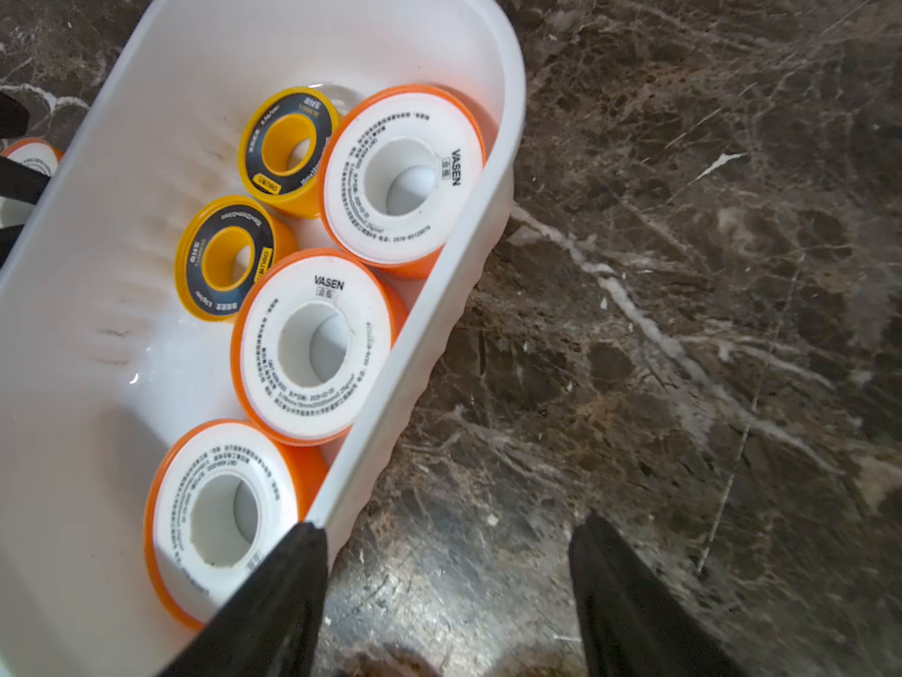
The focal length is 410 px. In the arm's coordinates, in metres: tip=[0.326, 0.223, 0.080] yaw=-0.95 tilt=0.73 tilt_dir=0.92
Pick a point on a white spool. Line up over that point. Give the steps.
White spool: at (407, 157)
Where the gripper would land: (495, 487)
Gap right in the picture ≈ -0.032 m
Gap up in the picture ≈ 0.122 m
Picture right, in the arm's axes = (cos(yaw), sin(yaw)) = (cos(-0.95), sin(-0.95)) = (0.582, -0.813)
Picture up, in the arm's axes = (-sin(yaw), cos(yaw)) = (0.813, 0.582)
Move = gap right × picture right + gap up × picture up = -0.032 × (0.582, -0.813) + 0.122 × (0.813, 0.582) = (0.081, 0.097) m
Goal = tip + move = (0.326, 0.223) + (0.081, 0.097) = (0.407, 0.320) m
Distance to move = √(0.081² + 0.097²) = 0.126 m
Lined up before the move (within 0.02 m)? 0.126 ≥ 0.02, so no
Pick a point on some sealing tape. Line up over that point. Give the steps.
Sealing tape: at (234, 488)
Where the gripper would land: (495, 487)
Gap right in the picture ≈ -0.107 m
Gap up in the picture ≈ -0.003 m
Picture right, in the arm's axes = (cos(yaw), sin(yaw)) = (cos(-0.95), sin(-0.95)) = (0.582, -0.813)
Picture up, in the arm's axes = (-sin(yaw), cos(yaw)) = (0.813, 0.582)
Move = gap right × picture right + gap up × picture up = -0.107 × (0.582, -0.813) + (-0.003) × (0.813, 0.582) = (-0.065, 0.085) m
Goal = tip + move = (0.326, 0.223) + (-0.065, 0.085) = (0.261, 0.308) m
Distance to move = √((-0.065)² + 0.085²) = 0.107 m
Lined up before the move (within 0.02 m)? 0.107 ≥ 0.02, so no
